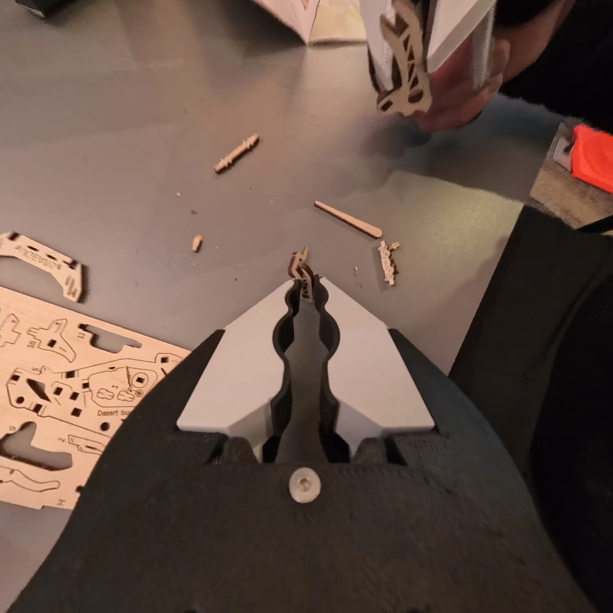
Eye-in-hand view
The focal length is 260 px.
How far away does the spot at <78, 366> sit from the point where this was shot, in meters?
0.136
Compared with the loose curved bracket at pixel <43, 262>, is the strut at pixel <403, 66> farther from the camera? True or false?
False
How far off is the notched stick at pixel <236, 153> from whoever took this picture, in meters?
0.174
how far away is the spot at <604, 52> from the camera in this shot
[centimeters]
16.7
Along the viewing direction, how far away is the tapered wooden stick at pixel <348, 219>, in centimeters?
18.3
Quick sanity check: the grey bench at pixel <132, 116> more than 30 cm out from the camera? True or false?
False
